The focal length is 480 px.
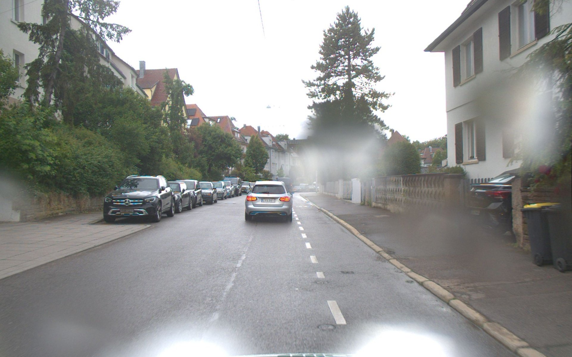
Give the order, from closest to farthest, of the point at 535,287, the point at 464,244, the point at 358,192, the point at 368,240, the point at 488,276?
the point at 535,287
the point at 488,276
the point at 464,244
the point at 368,240
the point at 358,192

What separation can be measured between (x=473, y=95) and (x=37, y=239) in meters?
15.8

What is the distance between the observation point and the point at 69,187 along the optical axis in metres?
18.7

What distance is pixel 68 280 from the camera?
7200mm

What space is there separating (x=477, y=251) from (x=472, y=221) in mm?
1905

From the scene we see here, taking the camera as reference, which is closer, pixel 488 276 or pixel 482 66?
pixel 488 276

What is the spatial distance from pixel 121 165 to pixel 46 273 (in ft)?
59.5

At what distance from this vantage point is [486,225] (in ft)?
33.8

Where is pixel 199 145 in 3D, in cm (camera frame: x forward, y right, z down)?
(5768, -1092, -349)

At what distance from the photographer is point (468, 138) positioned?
20.0 m

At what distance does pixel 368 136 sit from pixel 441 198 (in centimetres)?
3602

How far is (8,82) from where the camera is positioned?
655 inches

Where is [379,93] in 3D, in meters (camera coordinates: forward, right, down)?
(44.90, 8.30, -7.34)

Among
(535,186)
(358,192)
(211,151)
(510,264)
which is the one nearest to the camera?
(510,264)

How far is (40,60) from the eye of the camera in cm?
2728

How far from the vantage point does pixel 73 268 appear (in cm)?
823

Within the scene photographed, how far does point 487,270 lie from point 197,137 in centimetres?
5927

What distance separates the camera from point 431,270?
790 cm

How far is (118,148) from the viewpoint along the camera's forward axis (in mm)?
25626

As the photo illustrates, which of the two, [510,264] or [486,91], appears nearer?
[510,264]

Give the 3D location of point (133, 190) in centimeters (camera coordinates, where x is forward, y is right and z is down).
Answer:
(1732, -564, 52)

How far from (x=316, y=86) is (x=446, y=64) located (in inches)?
959

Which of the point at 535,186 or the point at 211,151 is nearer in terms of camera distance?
the point at 535,186
